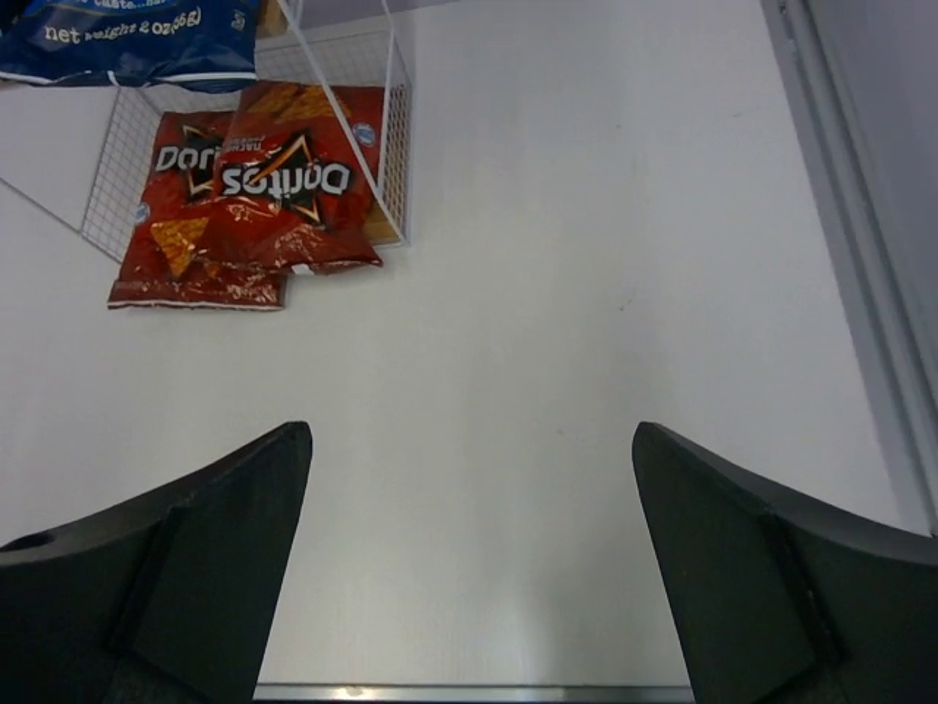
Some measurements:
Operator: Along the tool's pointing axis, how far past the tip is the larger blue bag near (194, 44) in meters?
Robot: 0.241
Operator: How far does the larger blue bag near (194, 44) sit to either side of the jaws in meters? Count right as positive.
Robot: -0.146
